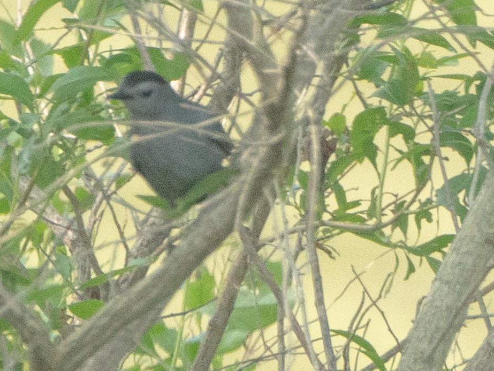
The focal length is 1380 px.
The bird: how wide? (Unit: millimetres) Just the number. 68
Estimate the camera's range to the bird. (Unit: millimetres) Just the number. 1013
